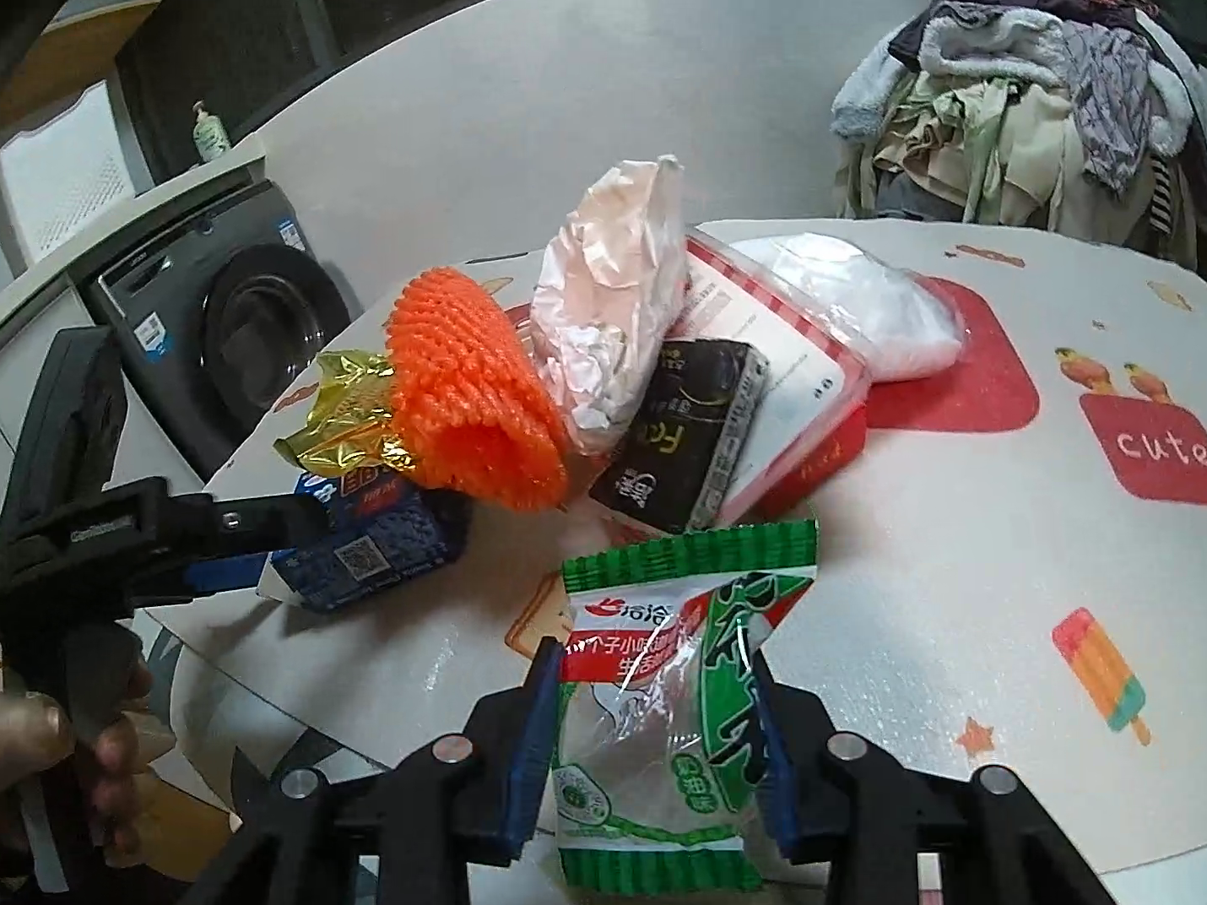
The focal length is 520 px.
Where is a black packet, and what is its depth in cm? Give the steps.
Location: (690, 439)
Endpoints: (643, 523), (734, 341)
Apparent size = √((734 - 643)² + (523 - 341)²) = 203 px
Physical size ≈ 6.4 cm
Distance = focal length × physical size / apparent size = 520 × 6.4 / 203 = 16.4 cm
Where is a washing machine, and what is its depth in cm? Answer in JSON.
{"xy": [251, 321], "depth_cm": 85.9}
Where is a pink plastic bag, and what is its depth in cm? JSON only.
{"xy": [614, 295], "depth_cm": 16.8}
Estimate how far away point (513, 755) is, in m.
0.078
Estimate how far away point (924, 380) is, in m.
0.223
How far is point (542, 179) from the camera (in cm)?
94.3
